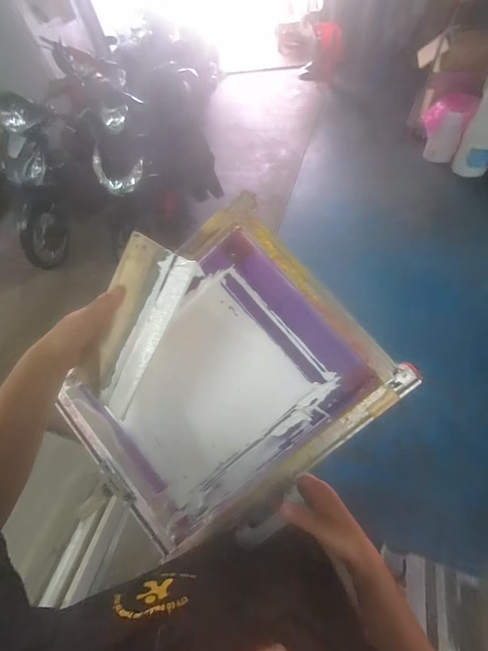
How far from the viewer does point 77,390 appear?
0.49 meters

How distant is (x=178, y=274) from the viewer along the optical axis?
0.37 metres

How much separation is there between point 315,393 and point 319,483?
128mm

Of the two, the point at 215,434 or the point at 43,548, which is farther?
the point at 43,548

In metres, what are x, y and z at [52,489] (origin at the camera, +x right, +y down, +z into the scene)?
(-0.514, 0.440, 0.745)

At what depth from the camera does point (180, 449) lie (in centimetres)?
48.1

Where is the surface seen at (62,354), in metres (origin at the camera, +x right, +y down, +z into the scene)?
(-0.251, 0.039, 0.385)

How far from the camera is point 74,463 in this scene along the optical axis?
0.79 m

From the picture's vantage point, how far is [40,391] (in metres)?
0.37

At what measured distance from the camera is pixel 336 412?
1.425ft

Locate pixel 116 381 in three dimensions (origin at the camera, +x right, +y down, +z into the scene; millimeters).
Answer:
(-184, 81, 401)

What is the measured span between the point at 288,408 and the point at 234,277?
23.2cm

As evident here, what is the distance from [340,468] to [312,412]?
1.38 m

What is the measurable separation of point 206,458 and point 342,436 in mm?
226

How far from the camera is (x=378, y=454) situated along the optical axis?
178.1 centimetres

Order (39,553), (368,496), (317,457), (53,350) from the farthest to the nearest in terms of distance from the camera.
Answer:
(368,496)
(39,553)
(317,457)
(53,350)

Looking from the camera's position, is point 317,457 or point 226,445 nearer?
point 317,457

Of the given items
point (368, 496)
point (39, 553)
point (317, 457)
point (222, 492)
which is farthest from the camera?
point (368, 496)

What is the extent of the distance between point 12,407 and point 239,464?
328 mm

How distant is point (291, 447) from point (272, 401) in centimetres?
7.9

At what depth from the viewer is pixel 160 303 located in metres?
0.38

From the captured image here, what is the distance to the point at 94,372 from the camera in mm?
418

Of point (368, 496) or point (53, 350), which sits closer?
point (53, 350)
